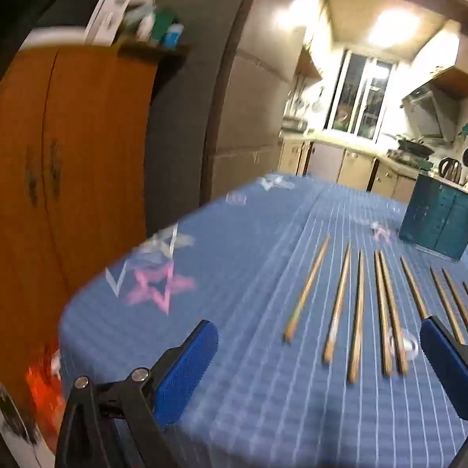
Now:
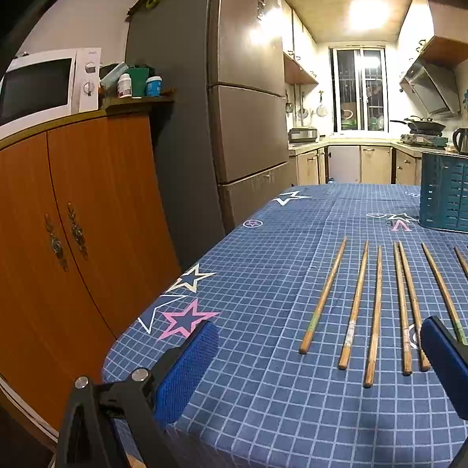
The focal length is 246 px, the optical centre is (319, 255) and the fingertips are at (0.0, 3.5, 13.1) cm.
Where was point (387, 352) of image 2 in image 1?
[368, 354]
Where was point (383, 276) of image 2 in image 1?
[365, 280]
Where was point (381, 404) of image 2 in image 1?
[363, 402]
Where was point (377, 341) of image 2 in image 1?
[360, 340]
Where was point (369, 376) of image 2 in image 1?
[353, 374]
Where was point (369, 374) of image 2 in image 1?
[353, 372]
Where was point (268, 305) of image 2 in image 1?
[249, 286]
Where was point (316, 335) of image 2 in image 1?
[299, 325]
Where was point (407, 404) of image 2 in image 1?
[387, 405]
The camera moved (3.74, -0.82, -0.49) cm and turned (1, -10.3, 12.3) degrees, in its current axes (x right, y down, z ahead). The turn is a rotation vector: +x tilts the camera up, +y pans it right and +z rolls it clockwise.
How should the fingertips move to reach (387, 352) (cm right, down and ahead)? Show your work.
Match in image 1: (368, 354)
Lens distortion: significant, but it mostly cancels in the depth
Corrected for the turn = (368, 354) rotated by (-1, 10.3, -12.3) degrees = (439, 347)
Shift in x = 439 - 387 = 52 px
Pixels from centre = 439 - 319 = 120 px
Depth = (focal length * move right - pixels from centre * move ahead) / shift = (246 * 3.74 - 120 * (-0.49)) / 52 = (920.04 - (-58.8)) / 52 = 978.84 / 52 = 18.8 cm
Right of the camera: about 5.7 cm
Down from the camera: about 8.1 cm
From the fingertips = (right, down, depth) - fingertips = (5.7, 8.1, 18.8) - (0.0, 3.5, 13.1) = (5.7, 4.6, 5.7) cm
Between the fingers? no
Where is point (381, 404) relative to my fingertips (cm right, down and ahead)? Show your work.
Match in image 1: (363, 402)
Lens distortion: significant, but it mostly cancels in the depth
Corrected for the turn = (363, 402) rotated by (-1, 10.3, -12.3) degrees = (445, 399)
Shift in x = 445 - 381 = 64 px
Pixels from centre = 445 - 319 = 126 px
Depth = (focal length * move right - pixels from centre * move ahead) / shift = (246 * 3.74 - 126 * (-0.49)) / 64 = (920.04 - (-61.74)) / 64 = 981.78 / 64 = 15.3 cm
Right of the camera: about 4.6 cm
Down from the camera: about 11.0 cm
From the fingertips = (right, down, depth) - fingertips = (4.6, 11.0, 15.3) - (0.0, 3.5, 13.1) = (4.6, 7.5, 2.2) cm
Between the fingers? no
